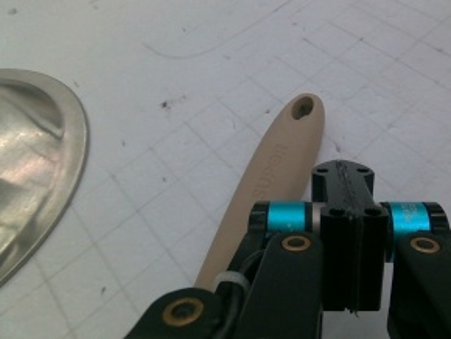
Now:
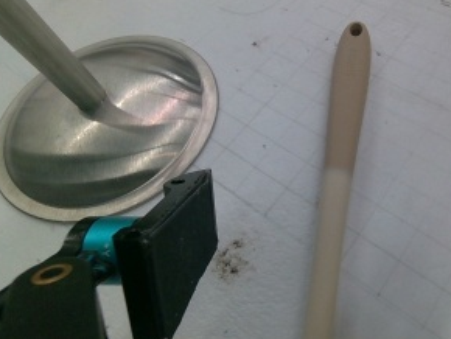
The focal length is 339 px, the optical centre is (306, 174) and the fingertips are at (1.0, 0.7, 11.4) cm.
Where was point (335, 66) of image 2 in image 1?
[253, 161]
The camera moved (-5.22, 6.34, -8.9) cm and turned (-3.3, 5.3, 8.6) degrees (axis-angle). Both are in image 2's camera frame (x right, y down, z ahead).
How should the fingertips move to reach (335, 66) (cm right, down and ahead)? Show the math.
In image 1: (253, 161)
Lens distortion: small
With the camera's turn undone = (253, 161) rotated by (3.3, -5.3, -8.6) degrees = (217, 152)
Shift in x = 217 - 335 = -118 px
Pixels from centre = 217 - 306 = -89 px
Depth = (focal length * move right - pixels from centre * move ahead) / shift = (339 * (-5.22) - (-89) * (-8.9)) / (-118) = (-1769.58 - 792.1) / (-118) = -2561.68 / (-118) = 21.7 cm
Right of the camera = (x - centre x) * depth / focal length = (335 - 306) * 21.7 / 339 = 1.9 cm
Down from the camera = (y - centre y) * depth / focal length = (66 - 174) * 21.7 / 339 = -6.9 cm
From the fingertips = (right, down, depth) - fingertips = (1.9, -6.9, 21.7) - (1.0, 0.7, 11.4) = (0.9, -7.6, 10.3) cm
Between the fingers? no
